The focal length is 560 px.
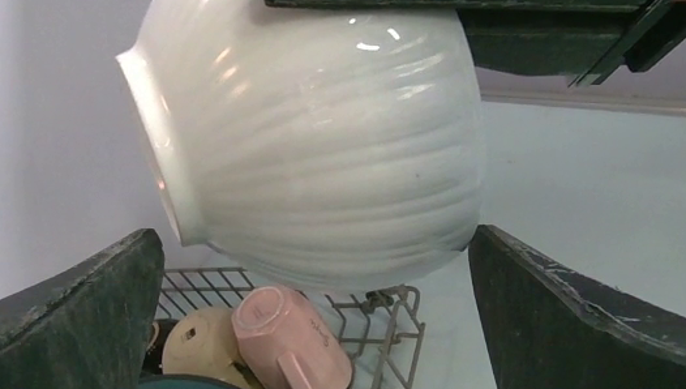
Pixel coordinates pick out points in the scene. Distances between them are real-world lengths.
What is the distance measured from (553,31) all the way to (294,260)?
76 millimetres

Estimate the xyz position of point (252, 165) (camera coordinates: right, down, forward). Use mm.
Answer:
(-19, -6, 117)

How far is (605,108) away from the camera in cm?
66.6

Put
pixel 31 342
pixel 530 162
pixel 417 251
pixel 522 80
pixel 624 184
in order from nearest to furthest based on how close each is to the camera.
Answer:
pixel 31 342 → pixel 417 251 → pixel 624 184 → pixel 530 162 → pixel 522 80

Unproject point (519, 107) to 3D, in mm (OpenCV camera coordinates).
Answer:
(229, -113, 733)

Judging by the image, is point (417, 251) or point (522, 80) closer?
point (417, 251)

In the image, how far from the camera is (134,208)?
0.705m

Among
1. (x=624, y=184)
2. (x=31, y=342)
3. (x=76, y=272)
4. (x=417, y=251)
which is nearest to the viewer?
(x=31, y=342)

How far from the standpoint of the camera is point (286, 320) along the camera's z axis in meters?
0.483

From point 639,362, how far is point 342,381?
47.9 centimetres

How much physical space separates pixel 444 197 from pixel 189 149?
2.26 inches

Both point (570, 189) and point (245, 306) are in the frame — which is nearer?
point (245, 306)

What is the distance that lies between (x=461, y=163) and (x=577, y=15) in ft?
0.130

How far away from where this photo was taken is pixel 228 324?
0.542m

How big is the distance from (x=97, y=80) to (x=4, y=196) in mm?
165

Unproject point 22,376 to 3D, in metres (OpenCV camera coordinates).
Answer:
(-0.046, 0.026, 0.079)

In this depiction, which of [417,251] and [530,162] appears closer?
[417,251]

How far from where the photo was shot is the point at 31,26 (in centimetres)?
58.1

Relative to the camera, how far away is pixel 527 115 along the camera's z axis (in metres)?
0.715

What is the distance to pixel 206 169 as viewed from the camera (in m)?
0.123

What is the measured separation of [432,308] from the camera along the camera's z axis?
22.34 inches

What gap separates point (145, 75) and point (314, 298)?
1.735 ft

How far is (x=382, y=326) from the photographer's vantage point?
1.887ft
